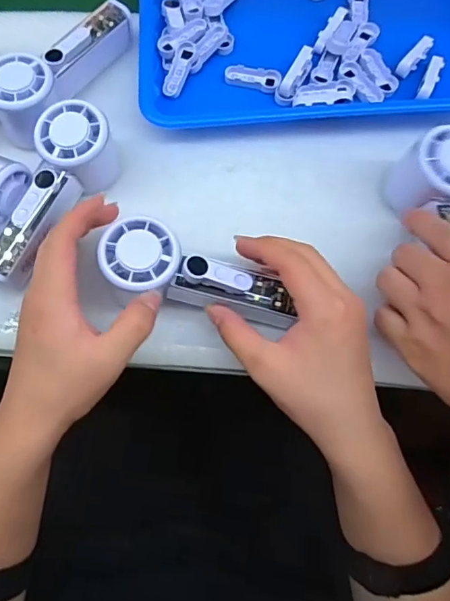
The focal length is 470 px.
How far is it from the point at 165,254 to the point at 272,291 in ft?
0.273

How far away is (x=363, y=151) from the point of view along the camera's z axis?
40.8cm

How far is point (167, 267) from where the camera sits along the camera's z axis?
328 millimetres

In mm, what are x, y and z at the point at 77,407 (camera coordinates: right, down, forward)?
(-97, 70, 304)

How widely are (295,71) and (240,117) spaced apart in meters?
0.063

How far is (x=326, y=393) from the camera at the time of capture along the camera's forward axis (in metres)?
0.307

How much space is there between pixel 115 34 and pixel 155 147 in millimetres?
114

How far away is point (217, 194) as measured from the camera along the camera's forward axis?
0.410m

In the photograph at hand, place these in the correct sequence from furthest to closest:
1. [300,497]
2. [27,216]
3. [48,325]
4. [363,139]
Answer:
[300,497], [363,139], [27,216], [48,325]

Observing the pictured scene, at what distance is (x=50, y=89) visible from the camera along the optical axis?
1.215 ft

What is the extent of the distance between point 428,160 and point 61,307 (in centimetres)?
28.3

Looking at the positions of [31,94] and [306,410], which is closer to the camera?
[306,410]

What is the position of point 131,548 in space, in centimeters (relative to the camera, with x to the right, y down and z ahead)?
(-8.7, 22.8, 44.0)

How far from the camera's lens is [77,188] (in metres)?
0.375

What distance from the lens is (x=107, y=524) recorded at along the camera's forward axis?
444mm

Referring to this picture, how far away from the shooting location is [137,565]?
435 millimetres

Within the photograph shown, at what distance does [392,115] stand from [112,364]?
12.08 inches

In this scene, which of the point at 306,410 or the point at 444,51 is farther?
the point at 444,51

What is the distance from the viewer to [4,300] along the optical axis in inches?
14.27

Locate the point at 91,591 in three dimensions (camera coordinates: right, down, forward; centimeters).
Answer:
(-11.8, 25.5, 41.8)

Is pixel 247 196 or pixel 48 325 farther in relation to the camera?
pixel 247 196

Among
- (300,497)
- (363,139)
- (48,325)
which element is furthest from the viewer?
(300,497)

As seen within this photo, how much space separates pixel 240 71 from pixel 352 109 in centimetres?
10.8
